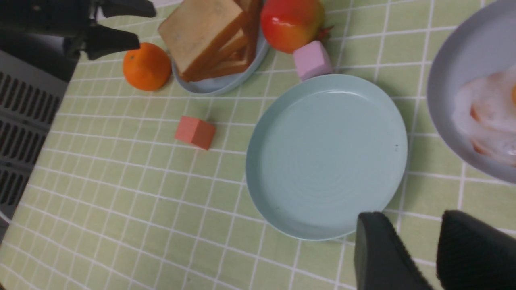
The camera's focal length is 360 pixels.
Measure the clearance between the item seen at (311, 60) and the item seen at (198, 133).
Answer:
15 cm
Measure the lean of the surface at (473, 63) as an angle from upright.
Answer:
86 degrees
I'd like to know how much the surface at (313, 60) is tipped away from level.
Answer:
4 degrees
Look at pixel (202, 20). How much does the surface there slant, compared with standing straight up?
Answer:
88 degrees
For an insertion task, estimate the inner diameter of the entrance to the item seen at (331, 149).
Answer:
18 cm
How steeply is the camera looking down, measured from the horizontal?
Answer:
50 degrees
